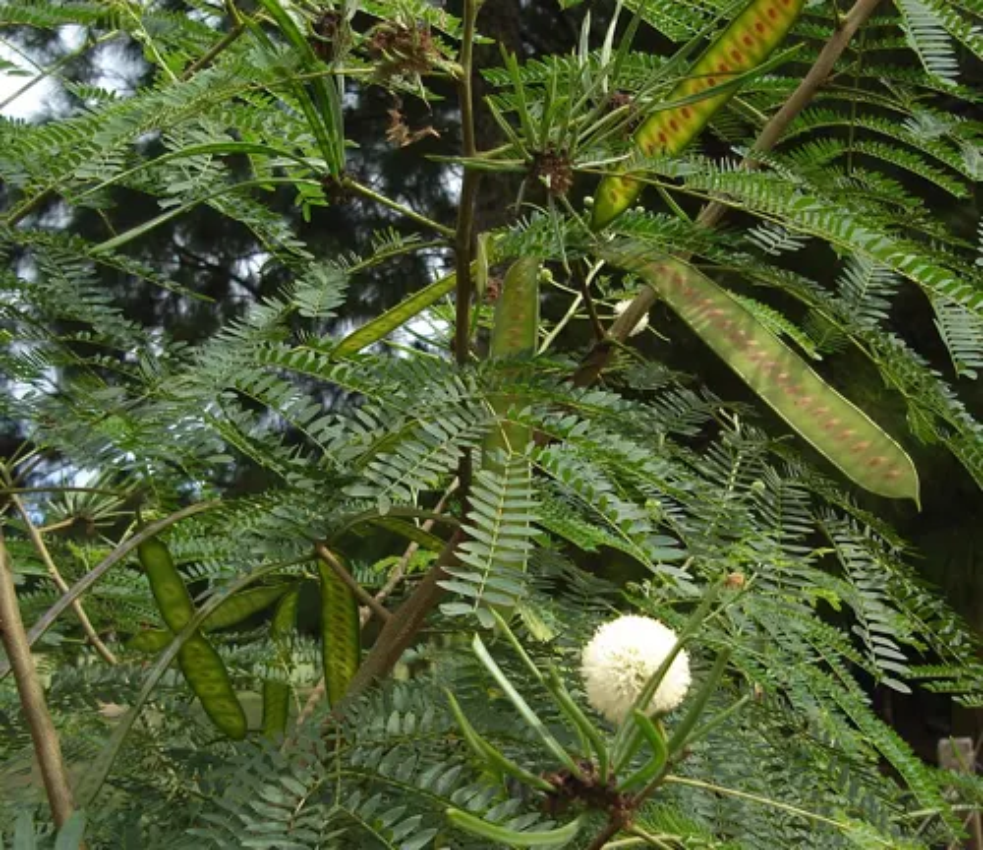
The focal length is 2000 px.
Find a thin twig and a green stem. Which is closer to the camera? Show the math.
Thin twig: at (378, 599), depth ≈ 72.4 cm
Green stem: at (757, 799), depth ≈ 52.9 cm
Comparison: 52.9 < 72.4
Closer: green stem
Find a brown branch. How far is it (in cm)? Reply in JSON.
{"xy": [404, 624], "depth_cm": 60.0}
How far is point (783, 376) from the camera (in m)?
0.54
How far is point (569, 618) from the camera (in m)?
0.62
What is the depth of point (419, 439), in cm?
55.0
